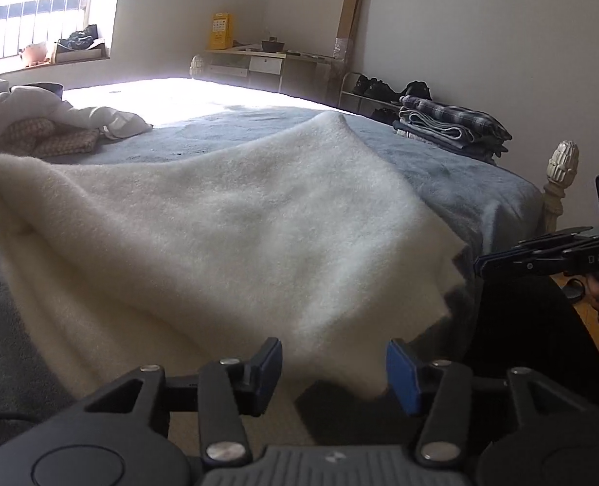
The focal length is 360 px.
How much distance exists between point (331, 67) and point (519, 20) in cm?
119.1

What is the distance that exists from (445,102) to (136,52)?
196.5 centimetres

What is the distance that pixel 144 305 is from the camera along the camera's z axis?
0.600 feet

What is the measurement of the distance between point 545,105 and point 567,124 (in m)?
0.149

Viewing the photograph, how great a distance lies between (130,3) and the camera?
1783 mm

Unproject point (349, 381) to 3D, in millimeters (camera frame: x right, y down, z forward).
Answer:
(24, 69, 170)

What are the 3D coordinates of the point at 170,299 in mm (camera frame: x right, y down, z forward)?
(-69, 29, 182)

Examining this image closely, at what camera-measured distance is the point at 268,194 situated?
12.70 inches

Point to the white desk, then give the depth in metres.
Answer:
(253,61), 2.077 metres

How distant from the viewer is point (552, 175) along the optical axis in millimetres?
792

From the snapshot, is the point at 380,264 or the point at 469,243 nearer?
the point at 380,264

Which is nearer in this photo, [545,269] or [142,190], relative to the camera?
[545,269]

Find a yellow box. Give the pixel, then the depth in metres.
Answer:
(220, 30), 2.169 metres

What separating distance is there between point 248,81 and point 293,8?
76.1cm

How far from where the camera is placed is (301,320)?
0.195 metres

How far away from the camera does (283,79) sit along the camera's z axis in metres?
1.986

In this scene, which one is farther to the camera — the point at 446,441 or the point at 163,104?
the point at 163,104

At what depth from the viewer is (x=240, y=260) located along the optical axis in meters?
0.233

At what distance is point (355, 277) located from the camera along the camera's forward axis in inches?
8.81
